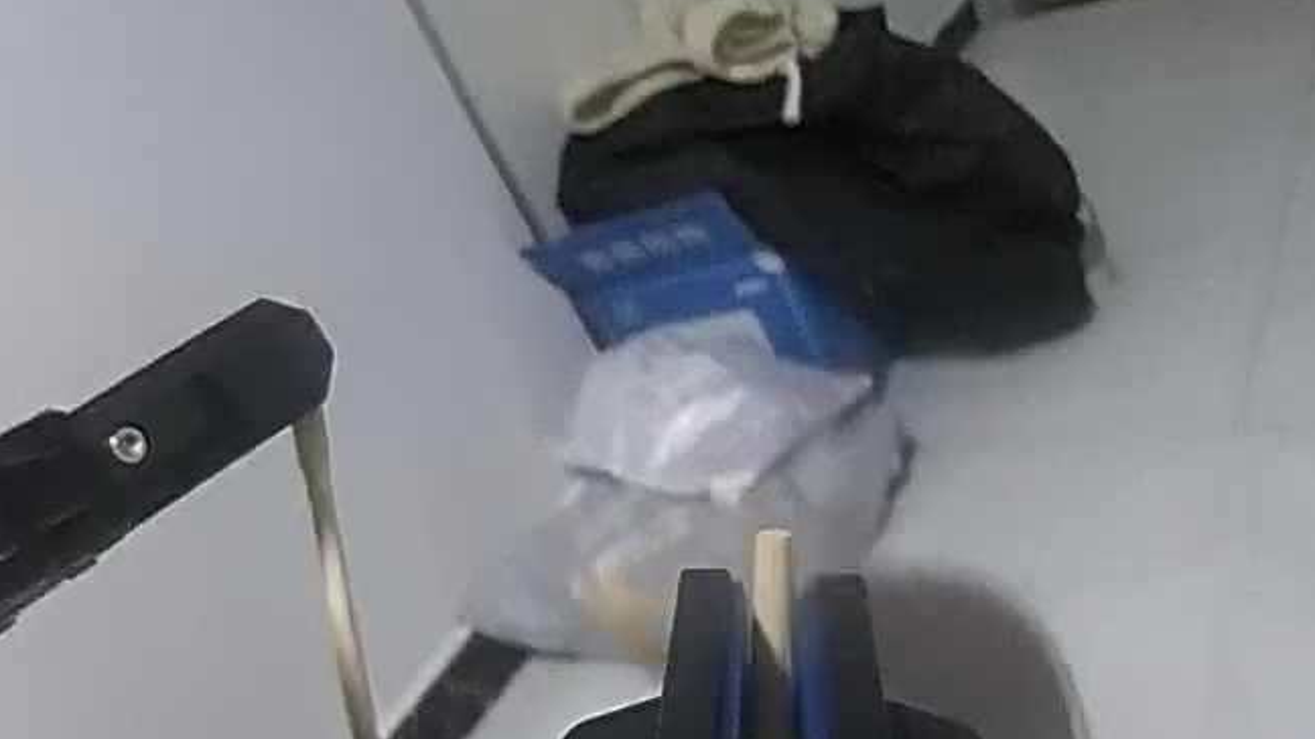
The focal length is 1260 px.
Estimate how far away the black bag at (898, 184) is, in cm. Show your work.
Real size ≈ 51.9 cm
Endpoints: (664, 93), (1083, 257)
Apparent size = √((1083 - 664)² + (257 - 93)²) = 450 px
Distance from the camera = focal length · real size / apparent size = 1260 · 51.9 / 450 = 145.3 cm
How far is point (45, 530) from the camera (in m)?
0.120
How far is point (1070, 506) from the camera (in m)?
1.210
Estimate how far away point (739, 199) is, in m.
1.321
